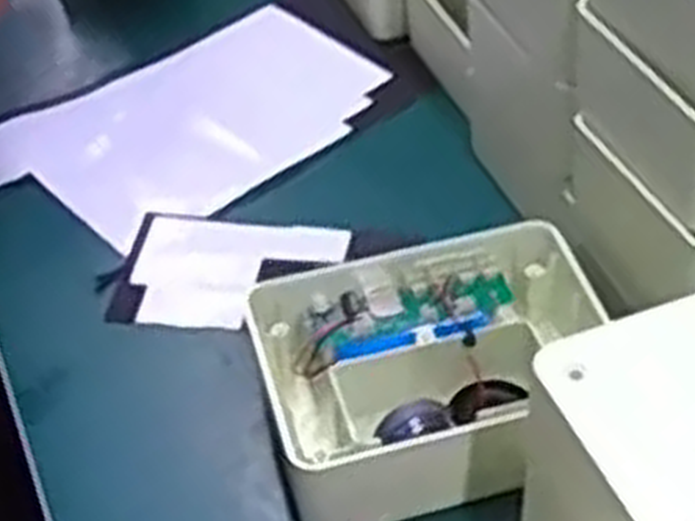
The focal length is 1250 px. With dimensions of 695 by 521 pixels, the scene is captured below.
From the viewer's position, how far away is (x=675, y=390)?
0.391m

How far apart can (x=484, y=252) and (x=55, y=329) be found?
0.204 metres

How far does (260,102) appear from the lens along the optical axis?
2.438 ft

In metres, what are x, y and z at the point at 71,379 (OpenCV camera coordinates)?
(-0.125, 0.055, 0.575)

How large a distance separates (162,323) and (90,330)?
0.109 ft

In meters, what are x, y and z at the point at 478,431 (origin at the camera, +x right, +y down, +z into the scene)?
(0.050, 0.066, 0.474)

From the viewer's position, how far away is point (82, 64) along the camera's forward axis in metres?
0.848

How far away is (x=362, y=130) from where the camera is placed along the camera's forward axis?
2.268ft

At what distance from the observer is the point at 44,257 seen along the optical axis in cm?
62.7

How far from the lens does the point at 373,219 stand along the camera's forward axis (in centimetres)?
64.5

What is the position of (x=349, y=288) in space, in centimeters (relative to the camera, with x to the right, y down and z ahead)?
(0.2, 1.3, 54.7)

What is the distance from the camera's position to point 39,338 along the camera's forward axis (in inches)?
23.29

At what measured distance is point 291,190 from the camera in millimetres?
661

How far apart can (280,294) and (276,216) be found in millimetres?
120

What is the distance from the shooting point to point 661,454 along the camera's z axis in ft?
1.229

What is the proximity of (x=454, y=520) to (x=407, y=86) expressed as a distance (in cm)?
29.8
